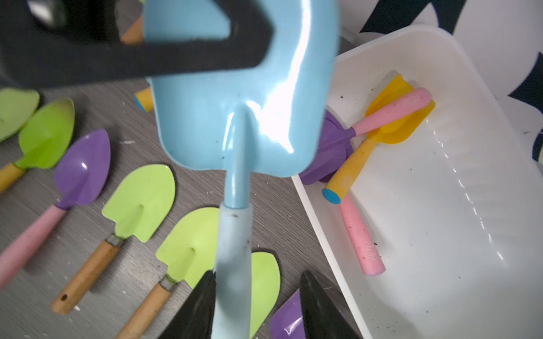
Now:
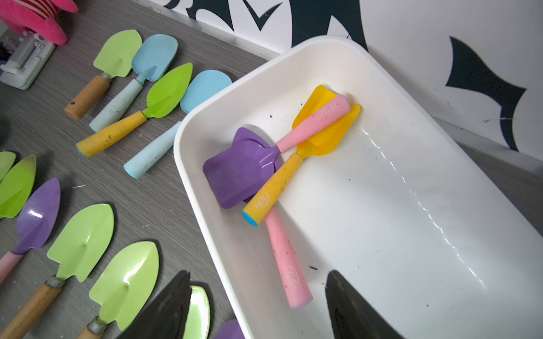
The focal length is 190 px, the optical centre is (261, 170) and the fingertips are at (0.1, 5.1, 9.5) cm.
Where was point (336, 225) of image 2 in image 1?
[396, 209]
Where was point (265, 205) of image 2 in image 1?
[348, 185]
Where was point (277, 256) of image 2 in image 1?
[353, 231]
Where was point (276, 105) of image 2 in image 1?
[348, 87]
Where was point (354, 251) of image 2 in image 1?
[408, 232]
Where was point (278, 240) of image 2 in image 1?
[355, 218]
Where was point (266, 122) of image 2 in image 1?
[337, 102]
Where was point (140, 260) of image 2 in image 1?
[207, 225]
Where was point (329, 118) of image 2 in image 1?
[408, 110]
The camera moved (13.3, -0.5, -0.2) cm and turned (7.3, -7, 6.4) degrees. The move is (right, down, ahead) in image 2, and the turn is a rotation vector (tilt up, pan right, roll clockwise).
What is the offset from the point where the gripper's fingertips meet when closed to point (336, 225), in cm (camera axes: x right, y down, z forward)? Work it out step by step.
In image 1: (396, 209)
Lens distortion: small
Corrected for the turn = (396, 209) rotated by (-7.3, 7, -6.4) degrees = (445, 222)
Shift in x = 445 - 336 = 109 px
Pixels from centre = 445 - 261 = 184 px
Depth = (focal length * move right - pixels from centre * move ahead) / shift = (190 * 13.3 - 184 * (-0.2)) / 109 = (2527 - (-36.8)) / 109 = 2563.8 / 109 = 23.5 cm
Right of the camera: about 9.3 cm
Down from the camera: about 6.4 cm
From the fingertips = (right, down, depth) - fingertips = (9.3, 6.4, 23.5) - (0.1, 5.1, 9.5) = (9.2, 1.3, 14.0) cm
Between the fingers? no
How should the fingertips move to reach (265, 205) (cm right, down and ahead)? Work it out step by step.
In image 1: (348, 185)
Lens distortion: small
Corrected for the turn = (348, 185) rotated by (-7.3, 7, -6.4) degrees = (382, 200)
Shift in x = 382 - 265 = 117 px
Pixels from centre = 382 - 261 = 121 px
Depth = (focal length * move right - pixels from centre * move ahead) / shift = (190 * 13.3 - 121 * (-0.2)) / 117 = (2527 - (-24.2)) / 117 = 2551.2 / 117 = 21.8 cm
Right of the camera: about 0.4 cm
Down from the camera: about 3.8 cm
From the fingertips = (right, down, depth) - fingertips = (0.4, 3.8, 21.8) - (0.1, 5.1, 9.5) = (0.3, -1.3, 12.3) cm
Between the fingers? no
